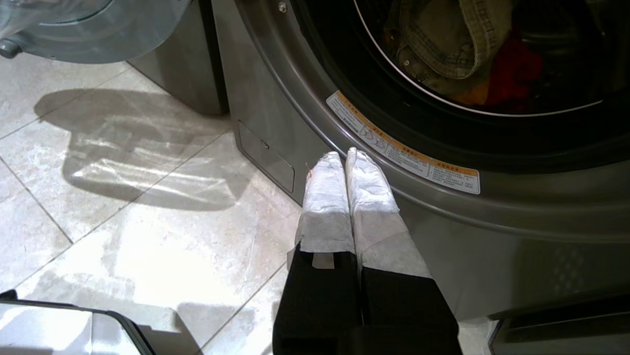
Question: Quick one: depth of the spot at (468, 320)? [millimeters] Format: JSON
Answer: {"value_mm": 676}

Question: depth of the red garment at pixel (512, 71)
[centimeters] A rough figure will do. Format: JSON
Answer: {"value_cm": 57}

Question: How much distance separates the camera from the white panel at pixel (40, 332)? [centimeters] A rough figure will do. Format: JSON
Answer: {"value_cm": 39}

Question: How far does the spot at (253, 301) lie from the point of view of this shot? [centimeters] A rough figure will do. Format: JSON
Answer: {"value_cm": 67}

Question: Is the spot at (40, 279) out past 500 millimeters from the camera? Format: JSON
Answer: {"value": true}

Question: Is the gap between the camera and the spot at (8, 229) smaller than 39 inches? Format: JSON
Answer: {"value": true}

